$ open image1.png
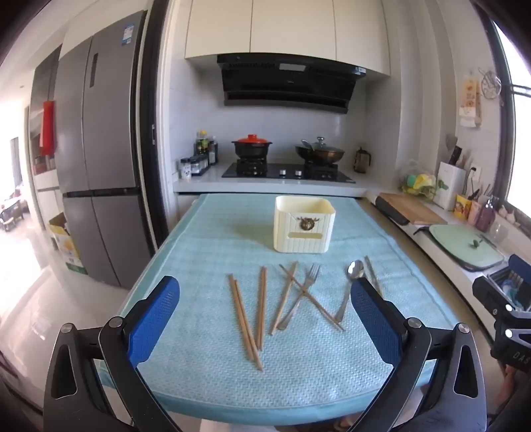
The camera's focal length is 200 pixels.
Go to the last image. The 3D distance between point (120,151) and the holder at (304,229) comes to 973 millimeters.
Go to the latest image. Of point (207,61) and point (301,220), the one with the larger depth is point (207,61).
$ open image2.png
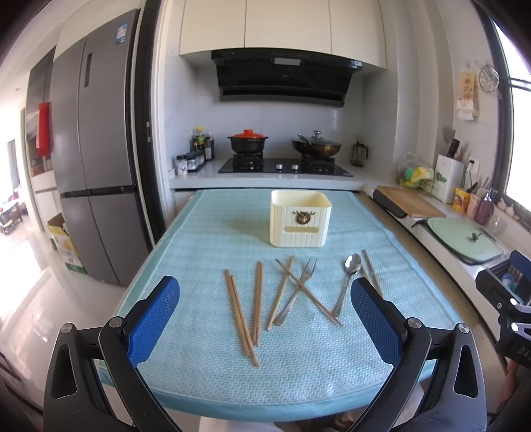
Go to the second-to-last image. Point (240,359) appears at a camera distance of 277 millimeters.
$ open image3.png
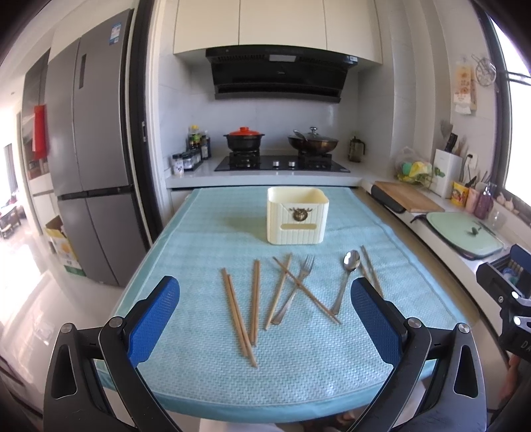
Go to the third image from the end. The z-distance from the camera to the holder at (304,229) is 528 millimeters.
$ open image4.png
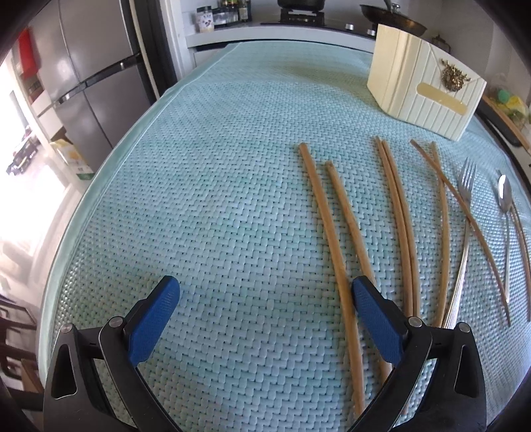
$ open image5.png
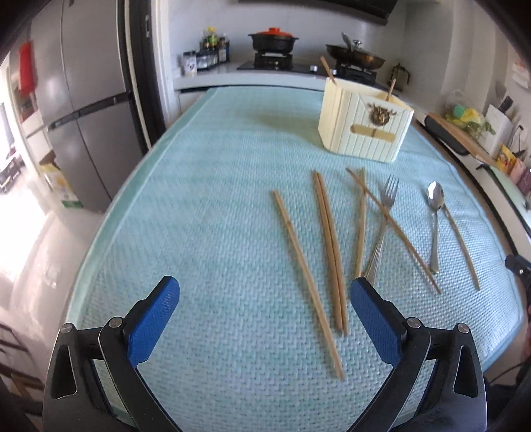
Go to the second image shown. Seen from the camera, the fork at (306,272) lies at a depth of 467 millimeters.
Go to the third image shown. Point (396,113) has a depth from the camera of 875 millimeters.
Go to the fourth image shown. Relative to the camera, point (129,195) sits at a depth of 152 millimeters.
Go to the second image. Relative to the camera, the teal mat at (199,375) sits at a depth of 237 millimeters.
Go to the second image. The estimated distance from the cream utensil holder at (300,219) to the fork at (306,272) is 137 millimeters.
